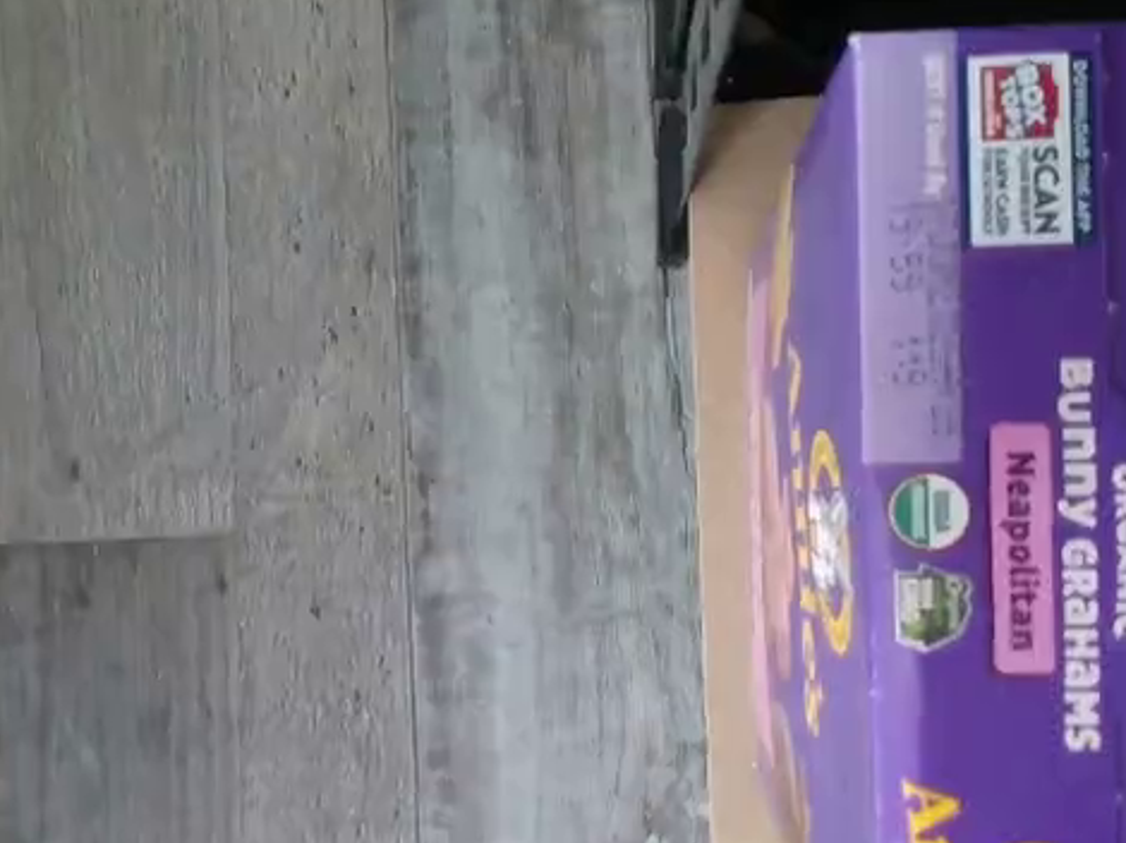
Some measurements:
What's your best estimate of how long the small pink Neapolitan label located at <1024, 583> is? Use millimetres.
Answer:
31 millimetres
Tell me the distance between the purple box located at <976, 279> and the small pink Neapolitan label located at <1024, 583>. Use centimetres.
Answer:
3.9 centimetres
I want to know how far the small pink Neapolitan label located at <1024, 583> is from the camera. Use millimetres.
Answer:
184 millimetres
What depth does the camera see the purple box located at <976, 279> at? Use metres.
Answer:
0.186 metres
